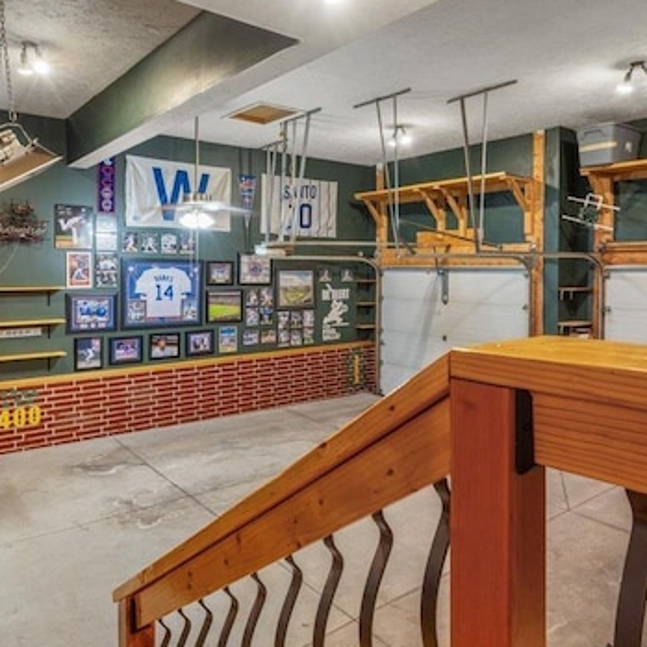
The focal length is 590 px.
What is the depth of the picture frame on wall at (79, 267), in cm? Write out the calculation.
Opposite edges: (79, 250), (79, 289)
True size: about 38.1 cm
Size in pixels = 289 - 250 = 39 px
Distance = focal length * true size / size in pixels = 590 * 38.1 / 39 = 576.4 cm
